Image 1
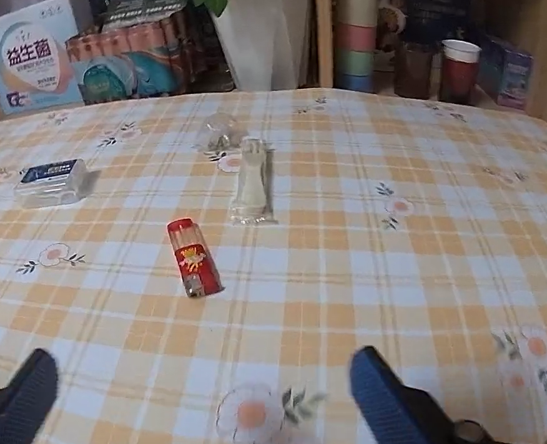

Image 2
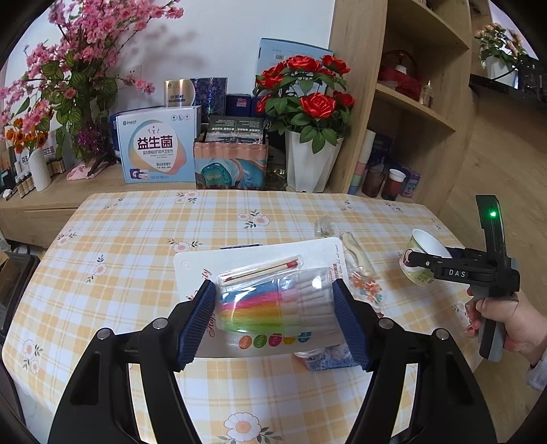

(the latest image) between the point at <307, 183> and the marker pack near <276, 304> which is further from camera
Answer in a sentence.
The point at <307, 183> lies farther out.
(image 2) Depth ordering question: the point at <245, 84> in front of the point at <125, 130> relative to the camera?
No
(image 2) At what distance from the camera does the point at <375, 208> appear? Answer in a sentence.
Its depth is about 58.2 centimeters.
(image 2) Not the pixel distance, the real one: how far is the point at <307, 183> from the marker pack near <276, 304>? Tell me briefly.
Roughly 53.2 centimeters.
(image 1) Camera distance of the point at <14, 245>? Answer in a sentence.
It's about 31.6 centimeters away.
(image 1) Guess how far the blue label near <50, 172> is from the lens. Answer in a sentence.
That's 36.9 centimeters.
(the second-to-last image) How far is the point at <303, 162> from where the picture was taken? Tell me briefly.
40.8 centimeters, roughly.
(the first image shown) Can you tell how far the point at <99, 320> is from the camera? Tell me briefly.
Approximately 25.2 centimeters.
